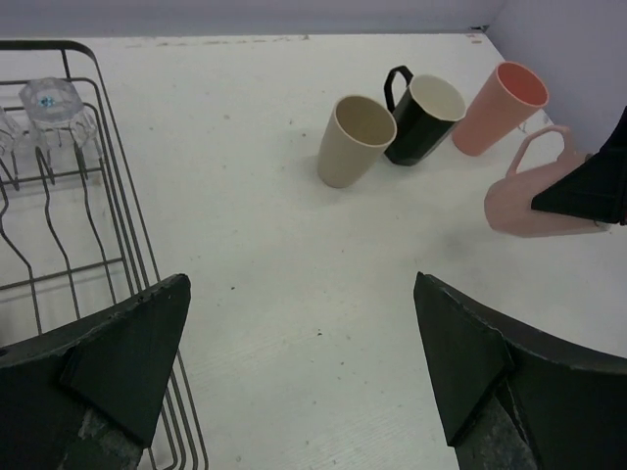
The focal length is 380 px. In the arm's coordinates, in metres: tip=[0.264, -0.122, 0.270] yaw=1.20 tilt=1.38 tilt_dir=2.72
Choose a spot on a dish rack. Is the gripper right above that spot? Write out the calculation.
Dish rack: pixel (76, 255)
Spot straight below the gripper: (231, 396)
Error right in the picture: about -0.166 m
Error up in the picture: about 0.122 m
Picture right, in the arm's axes = (cos(yaw), sin(yaw)) = (cos(1.20), sin(1.20)) = (0.362, 0.932)
Picture up, in the arm's axes = (-sin(yaw), cos(yaw)) = (-0.932, 0.362)
Move = error right * picture right + error up * picture up = -0.166 * (0.362, 0.932) + 0.122 * (-0.932, 0.362) = (-0.174, -0.111) m
New position = tip + move = (0.264, -0.122) + (-0.174, -0.111) = (0.090, -0.233) m
Distance to move = sqrt((-0.174)^2 + (-0.111)^2) = 0.206 m
Lined up (within 0.02 m)? 0.206 >= 0.02, so no
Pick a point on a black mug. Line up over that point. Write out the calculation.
Black mug: pixel (432, 105)
Spot straight below the gripper: (231, 396)
Error right in the picture: about 0.216 m
Error up in the picture: about 0.361 m
Picture right, in the arm's axes = (cos(yaw), sin(yaw)) = (cos(1.20), sin(1.20)) = (0.362, 0.932)
Picture up, in the arm's axes = (-sin(yaw), cos(yaw)) = (-0.932, 0.362)
Move = error right * picture right + error up * picture up = 0.216 * (0.362, 0.932) + 0.361 * (-0.932, 0.362) = (-0.258, 0.332) m
New position = tip + move = (0.264, -0.122) + (-0.258, 0.332) = (0.006, 0.210) m
Distance to move = sqrt((-0.258)^2 + 0.332^2) = 0.420 m
Already lined up (within 0.02 m)? 0.420 >= 0.02, so no
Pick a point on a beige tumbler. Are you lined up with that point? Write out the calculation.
Beige tumbler: pixel (343, 154)
Spot straight below the gripper: (231, 396)
Error right in the picture: about 0.090 m
Error up in the picture: about 0.252 m
Picture right, in the arm's axes = (cos(yaw), sin(yaw)) = (cos(1.20), sin(1.20)) = (0.362, 0.932)
Picture up, in the arm's axes = (-sin(yaw), cos(yaw)) = (-0.932, 0.362)
Move = error right * picture right + error up * picture up = 0.090 * (0.362, 0.932) + 0.252 * (-0.932, 0.362) = (-0.202, 0.175) m
New position = tip + move = (0.264, -0.122) + (-0.202, 0.175) = (0.062, 0.053) m
Distance to move = sqrt((-0.202)^2 + 0.175^2) = 0.267 m
Lined up (within 0.02 m)? 0.267 >= 0.02, so no
